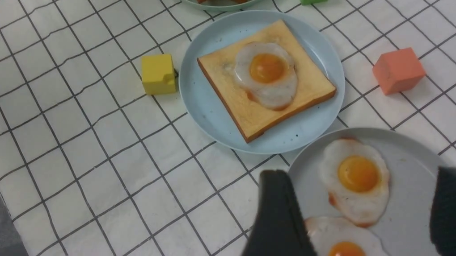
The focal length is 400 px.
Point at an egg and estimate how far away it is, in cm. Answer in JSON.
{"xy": [353, 171], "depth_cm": 41.8}
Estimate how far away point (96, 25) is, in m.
0.534
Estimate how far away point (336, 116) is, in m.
0.459
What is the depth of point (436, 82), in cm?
47.2
